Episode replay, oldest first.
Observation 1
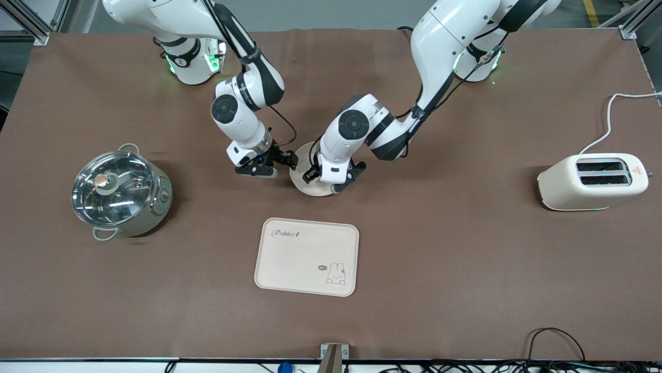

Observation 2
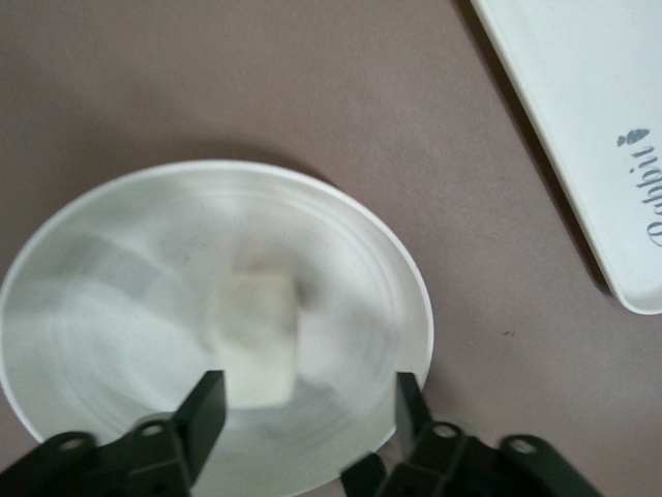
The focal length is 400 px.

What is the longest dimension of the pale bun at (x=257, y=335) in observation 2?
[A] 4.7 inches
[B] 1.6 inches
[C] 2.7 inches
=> C
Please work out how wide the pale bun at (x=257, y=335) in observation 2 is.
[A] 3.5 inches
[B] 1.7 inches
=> B
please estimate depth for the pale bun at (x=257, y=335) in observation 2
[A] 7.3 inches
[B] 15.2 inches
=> A
